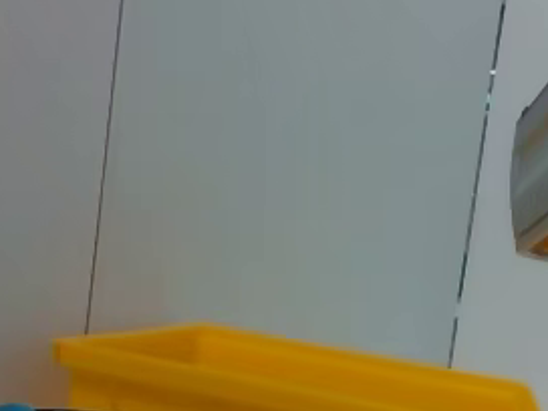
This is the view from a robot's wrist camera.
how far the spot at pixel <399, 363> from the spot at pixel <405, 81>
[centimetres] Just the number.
28.1
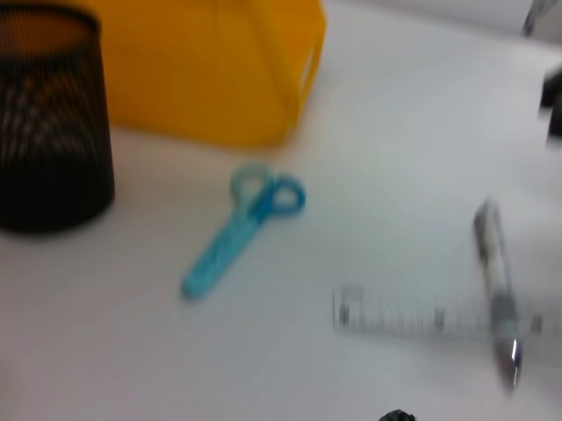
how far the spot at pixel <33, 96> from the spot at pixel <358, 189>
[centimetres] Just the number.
22.0
